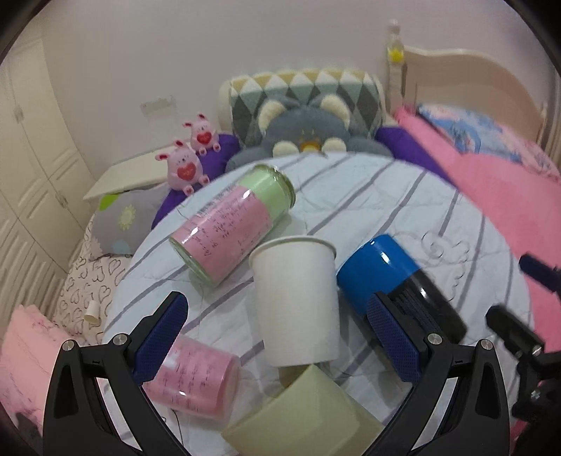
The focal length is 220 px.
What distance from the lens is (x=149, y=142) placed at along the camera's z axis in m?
1.15

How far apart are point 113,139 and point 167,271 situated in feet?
4.91

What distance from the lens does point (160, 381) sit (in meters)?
0.10

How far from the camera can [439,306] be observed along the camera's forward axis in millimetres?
107

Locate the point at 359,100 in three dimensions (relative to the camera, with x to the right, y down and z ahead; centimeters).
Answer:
(35.6, -54.7, 74.7)

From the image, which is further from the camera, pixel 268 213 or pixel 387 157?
pixel 387 157

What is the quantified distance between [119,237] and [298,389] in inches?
40.79

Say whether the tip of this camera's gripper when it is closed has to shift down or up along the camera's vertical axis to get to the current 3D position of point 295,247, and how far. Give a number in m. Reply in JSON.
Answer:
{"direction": "up", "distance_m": 0.023}

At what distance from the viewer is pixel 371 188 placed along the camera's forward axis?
279mm

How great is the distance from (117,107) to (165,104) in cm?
37.7

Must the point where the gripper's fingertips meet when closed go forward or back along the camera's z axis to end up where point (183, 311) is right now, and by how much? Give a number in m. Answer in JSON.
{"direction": "back", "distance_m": 0.028}

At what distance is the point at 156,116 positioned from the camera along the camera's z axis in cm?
101.4

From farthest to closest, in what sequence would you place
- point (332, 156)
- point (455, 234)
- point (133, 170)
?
point (133, 170)
point (332, 156)
point (455, 234)

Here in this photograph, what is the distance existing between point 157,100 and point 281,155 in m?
0.86

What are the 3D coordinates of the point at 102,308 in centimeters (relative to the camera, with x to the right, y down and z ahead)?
(-74.1, 33.3, 65.9)

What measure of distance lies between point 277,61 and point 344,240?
997mm

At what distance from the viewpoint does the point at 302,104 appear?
2.465 ft

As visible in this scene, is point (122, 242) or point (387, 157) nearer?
point (387, 157)

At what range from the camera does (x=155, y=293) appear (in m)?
0.21

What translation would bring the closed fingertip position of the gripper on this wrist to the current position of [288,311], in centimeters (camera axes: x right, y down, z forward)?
(0.8, 1.7, 0.0)

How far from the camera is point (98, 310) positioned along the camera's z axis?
2.101ft

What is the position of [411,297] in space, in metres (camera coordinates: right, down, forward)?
(0.089, 0.044, 0.116)

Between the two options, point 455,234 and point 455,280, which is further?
point 455,234

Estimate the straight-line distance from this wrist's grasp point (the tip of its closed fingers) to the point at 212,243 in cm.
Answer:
7.5

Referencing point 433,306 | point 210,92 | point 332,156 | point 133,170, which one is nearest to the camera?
point 433,306

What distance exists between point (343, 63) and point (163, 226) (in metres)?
1.05

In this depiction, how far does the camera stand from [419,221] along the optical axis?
22.7 cm
